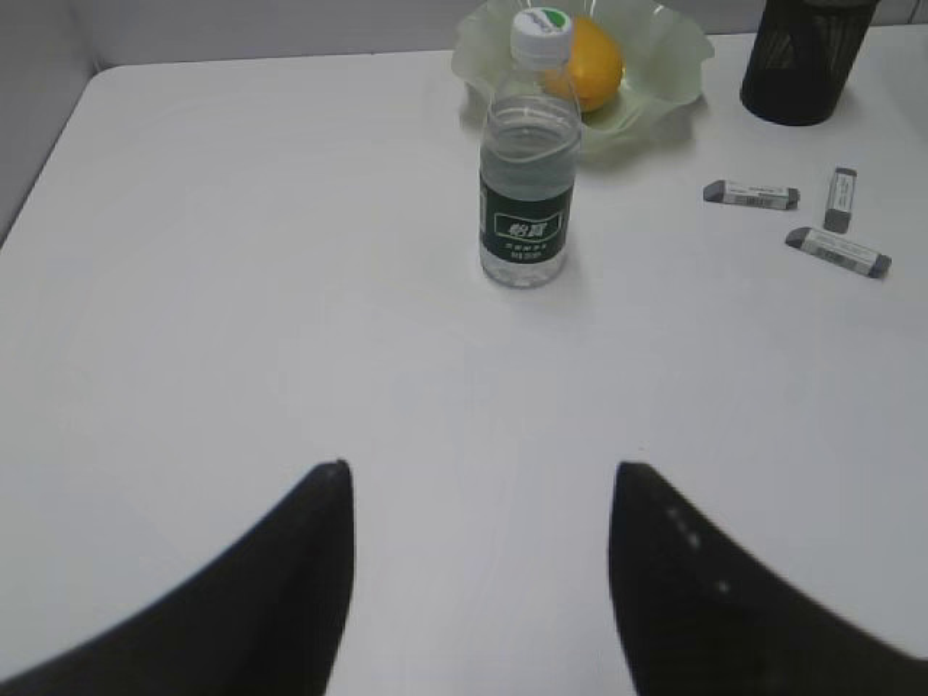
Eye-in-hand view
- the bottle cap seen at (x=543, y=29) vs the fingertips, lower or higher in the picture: Higher
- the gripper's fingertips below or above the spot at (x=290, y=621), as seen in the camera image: Above
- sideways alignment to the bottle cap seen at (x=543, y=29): Right by 4 cm
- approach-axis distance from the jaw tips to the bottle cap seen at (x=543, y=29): 29 cm
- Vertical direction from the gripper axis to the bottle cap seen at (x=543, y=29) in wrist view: Up
